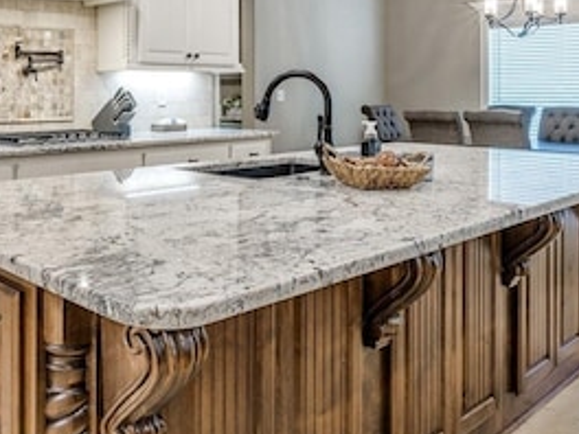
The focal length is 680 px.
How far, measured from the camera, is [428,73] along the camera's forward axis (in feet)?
27.6

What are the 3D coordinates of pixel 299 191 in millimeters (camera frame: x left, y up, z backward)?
(-20, 86, -2212)

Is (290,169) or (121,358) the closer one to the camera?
(121,358)

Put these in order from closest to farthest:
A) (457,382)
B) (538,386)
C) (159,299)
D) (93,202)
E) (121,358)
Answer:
1. (159,299)
2. (121,358)
3. (93,202)
4. (457,382)
5. (538,386)

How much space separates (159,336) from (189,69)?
12.1 ft

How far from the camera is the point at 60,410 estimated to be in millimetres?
1304

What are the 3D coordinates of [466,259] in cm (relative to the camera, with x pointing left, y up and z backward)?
(-55, -12, -248)

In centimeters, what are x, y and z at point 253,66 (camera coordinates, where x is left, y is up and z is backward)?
(37, 154, -691)

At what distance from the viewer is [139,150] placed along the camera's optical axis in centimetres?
399

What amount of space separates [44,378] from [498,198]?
142cm

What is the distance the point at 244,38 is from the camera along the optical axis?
22.7 ft

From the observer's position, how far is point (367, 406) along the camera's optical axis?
82.3 inches

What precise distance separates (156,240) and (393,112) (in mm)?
5735

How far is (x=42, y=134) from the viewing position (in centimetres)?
400

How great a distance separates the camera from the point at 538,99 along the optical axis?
776 centimetres

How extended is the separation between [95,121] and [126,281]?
3269 mm

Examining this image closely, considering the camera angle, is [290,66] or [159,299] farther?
[290,66]

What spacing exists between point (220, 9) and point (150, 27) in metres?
0.71

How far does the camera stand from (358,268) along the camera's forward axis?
143 cm

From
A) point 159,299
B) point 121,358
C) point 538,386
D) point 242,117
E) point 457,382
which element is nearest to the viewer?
point 159,299

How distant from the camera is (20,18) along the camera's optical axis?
3952mm

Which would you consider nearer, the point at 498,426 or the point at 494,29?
the point at 498,426

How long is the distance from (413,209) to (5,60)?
300 centimetres
